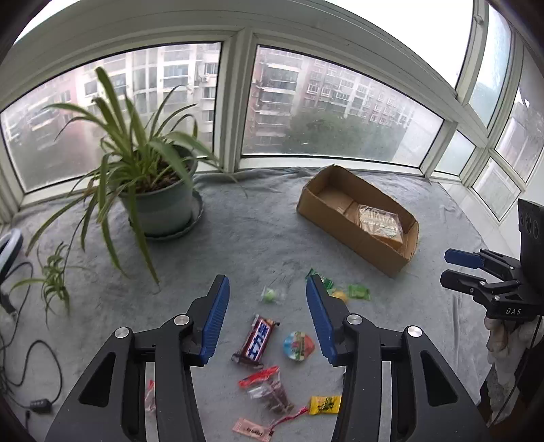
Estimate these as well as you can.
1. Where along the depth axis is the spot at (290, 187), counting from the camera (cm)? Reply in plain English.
Looking through the camera, the spot at (290, 187) is about 48.9 centimetres away.
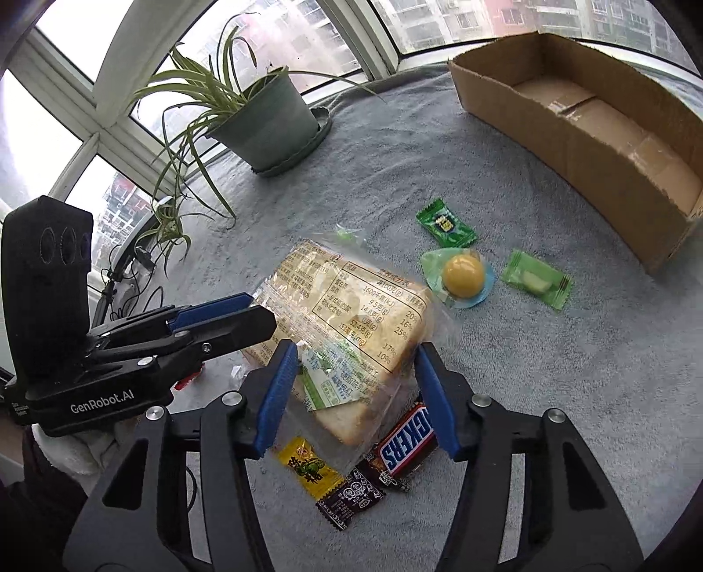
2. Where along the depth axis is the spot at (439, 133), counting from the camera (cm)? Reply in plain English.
Looking through the camera, the spot at (439, 133) is about 24.0 centimetres away.
